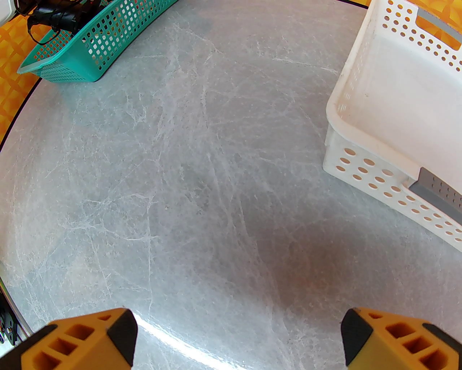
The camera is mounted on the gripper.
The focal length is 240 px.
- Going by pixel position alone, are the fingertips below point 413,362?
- no
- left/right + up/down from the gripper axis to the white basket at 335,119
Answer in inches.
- 2.1in right / 2.7in up
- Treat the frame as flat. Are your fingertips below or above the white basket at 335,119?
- below
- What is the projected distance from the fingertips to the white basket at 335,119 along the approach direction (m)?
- 0.069m
